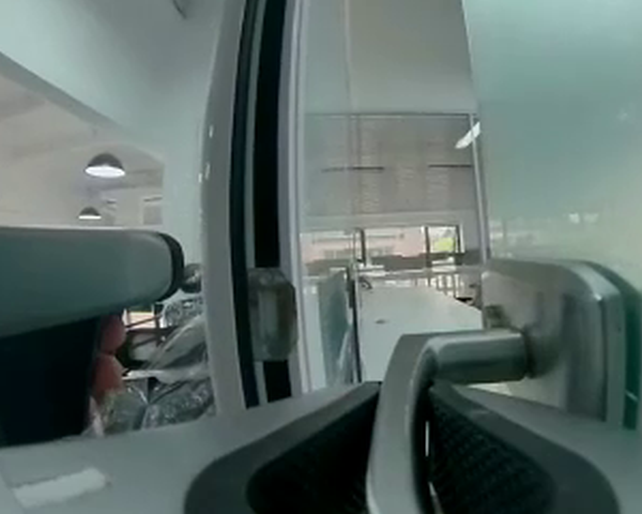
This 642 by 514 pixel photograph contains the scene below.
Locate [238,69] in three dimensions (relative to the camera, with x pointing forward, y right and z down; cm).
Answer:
(29.4, -8.8, -17.8)

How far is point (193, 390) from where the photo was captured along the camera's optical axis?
1054 mm

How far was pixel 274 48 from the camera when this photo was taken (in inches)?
11.99

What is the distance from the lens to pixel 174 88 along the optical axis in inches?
125.57

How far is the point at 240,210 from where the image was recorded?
298 millimetres

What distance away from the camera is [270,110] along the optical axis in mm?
305

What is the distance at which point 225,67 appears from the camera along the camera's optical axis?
294mm

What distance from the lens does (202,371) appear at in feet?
3.55

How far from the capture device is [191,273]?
1.62m

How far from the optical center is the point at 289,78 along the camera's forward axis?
0.31 metres
